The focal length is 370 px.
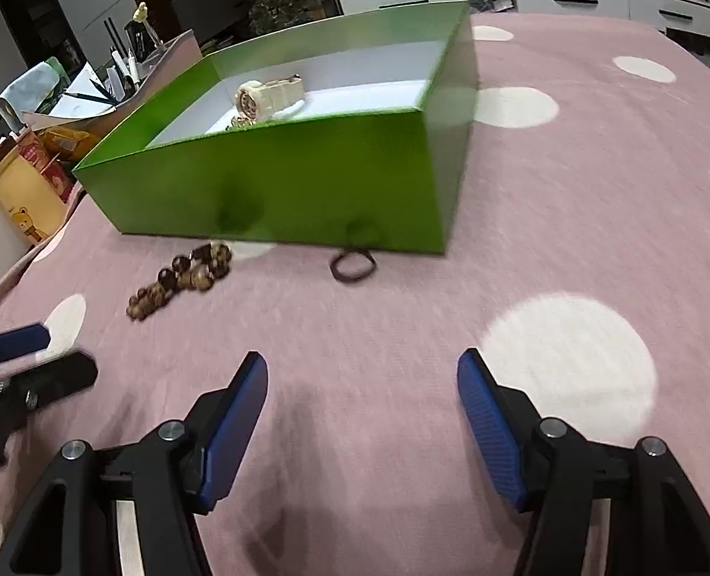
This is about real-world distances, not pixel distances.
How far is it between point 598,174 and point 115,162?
0.956ft

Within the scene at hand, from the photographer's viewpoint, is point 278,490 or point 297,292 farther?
point 297,292

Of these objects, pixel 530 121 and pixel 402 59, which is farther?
pixel 402 59

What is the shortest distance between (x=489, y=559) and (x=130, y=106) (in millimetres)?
549

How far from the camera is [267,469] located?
0.128 m

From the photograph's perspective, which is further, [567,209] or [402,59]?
[402,59]

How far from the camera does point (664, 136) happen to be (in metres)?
0.171

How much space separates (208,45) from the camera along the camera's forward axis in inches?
100.17

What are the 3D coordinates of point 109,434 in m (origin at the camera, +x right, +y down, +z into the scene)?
(-0.130, 0.081, 0.154)

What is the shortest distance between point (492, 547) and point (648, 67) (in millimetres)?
418

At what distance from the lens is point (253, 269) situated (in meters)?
0.197

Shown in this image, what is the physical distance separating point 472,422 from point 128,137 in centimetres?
33.2

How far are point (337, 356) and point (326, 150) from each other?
83 millimetres

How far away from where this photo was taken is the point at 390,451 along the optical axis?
0.398 feet

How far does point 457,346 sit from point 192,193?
15.8 centimetres

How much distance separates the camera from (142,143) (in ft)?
0.907

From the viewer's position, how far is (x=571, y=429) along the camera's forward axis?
72 millimetres

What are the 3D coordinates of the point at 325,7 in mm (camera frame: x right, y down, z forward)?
(-167, -1452, 1507)

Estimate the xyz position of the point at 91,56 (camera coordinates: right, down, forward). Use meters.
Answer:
(-2.175, -1.815, 1.956)

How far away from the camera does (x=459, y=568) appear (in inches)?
3.51

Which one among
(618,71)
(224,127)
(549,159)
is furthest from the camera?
(224,127)

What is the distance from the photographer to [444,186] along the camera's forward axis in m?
0.150

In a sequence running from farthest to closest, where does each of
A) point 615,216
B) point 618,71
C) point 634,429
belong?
point 618,71, point 615,216, point 634,429
